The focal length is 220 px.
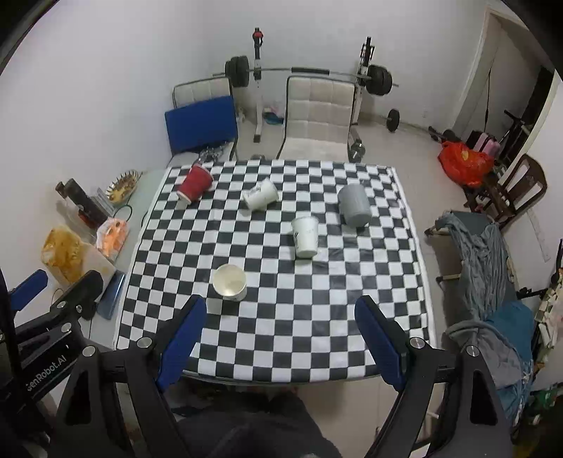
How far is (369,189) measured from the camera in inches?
26.70

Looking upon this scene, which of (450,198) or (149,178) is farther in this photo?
(450,198)

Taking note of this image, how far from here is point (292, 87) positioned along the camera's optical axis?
1011mm

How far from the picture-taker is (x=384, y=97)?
6.256 feet

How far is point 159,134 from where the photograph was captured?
3.448ft

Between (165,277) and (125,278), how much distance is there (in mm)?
157

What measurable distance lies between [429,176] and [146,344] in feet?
7.829

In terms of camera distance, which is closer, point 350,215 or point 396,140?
point 350,215

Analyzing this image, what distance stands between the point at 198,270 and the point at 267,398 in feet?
2.402

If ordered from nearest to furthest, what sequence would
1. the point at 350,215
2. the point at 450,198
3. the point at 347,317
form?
the point at 347,317
the point at 350,215
the point at 450,198

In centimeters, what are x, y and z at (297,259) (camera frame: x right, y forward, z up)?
(4.5, 56.1, -5.4)

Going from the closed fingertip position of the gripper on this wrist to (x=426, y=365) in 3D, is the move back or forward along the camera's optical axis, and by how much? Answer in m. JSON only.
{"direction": "back", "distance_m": 0.068}

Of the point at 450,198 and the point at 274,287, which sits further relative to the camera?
the point at 450,198

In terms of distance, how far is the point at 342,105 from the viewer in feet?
3.445

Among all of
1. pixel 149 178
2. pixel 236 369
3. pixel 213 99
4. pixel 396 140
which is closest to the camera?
pixel 236 369

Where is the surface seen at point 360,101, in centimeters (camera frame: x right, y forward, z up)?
(84.4, 182.1, 142.7)

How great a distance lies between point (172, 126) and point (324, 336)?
1.376 m

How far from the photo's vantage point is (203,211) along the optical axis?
63.9 centimetres

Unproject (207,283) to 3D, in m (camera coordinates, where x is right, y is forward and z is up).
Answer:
(-0.185, 0.528, -0.116)

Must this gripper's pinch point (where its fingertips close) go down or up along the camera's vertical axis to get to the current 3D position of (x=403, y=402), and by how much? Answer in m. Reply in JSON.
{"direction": "down", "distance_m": 0.018}

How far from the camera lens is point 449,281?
1205 mm

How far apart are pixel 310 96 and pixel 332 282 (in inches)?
41.64

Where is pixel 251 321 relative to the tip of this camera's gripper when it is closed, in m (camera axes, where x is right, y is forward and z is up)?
(-0.068, 0.355, -0.158)

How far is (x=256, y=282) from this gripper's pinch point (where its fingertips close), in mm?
413

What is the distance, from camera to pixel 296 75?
97.8 cm

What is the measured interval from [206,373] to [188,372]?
4.9cm

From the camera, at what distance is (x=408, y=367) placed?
6.5 cm
